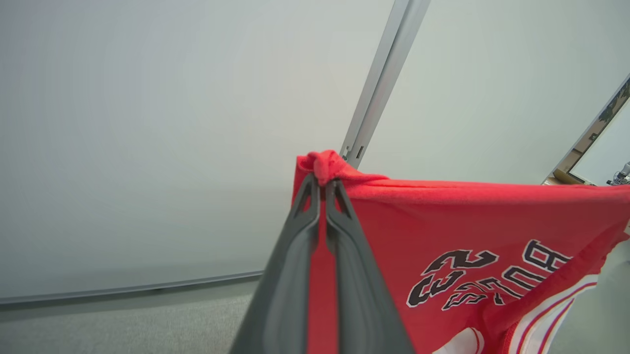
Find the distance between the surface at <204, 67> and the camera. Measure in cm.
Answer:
Approximately 30.6 centimetres.
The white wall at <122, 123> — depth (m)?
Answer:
Depth: 0.291 metres.
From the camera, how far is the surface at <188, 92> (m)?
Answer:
About 0.314 metres.
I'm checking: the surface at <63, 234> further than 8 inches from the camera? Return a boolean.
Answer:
True
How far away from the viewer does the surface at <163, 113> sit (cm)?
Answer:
Depth: 31.0 centimetres.
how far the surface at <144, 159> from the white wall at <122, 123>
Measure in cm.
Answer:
Roughly 6.0 centimetres.
